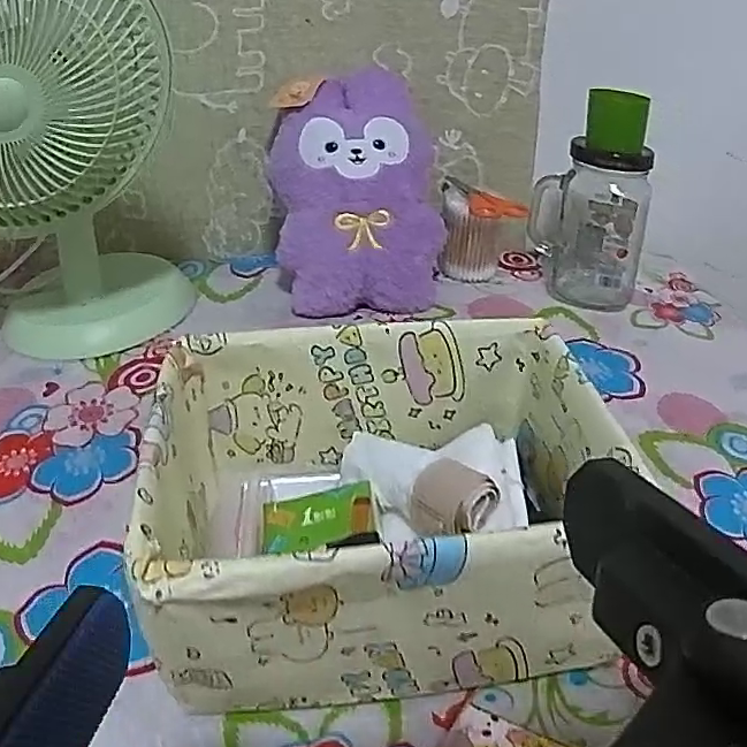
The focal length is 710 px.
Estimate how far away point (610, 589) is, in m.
0.086
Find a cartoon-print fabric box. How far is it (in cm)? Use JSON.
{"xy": [441, 610], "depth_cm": 24.9}
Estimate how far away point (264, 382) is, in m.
0.356
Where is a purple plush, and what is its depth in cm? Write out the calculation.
Location: (351, 159)
Opposite edges: (280, 200), (430, 185)
Size in the image = √((430 − 280)² + (200 − 185)²) = 151 px
Physical size ≈ 12.7 cm
Depth = focal length × physical size / size in the image = 710 × 12.7 / 151 = 59.7 cm
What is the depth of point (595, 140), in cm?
54.6
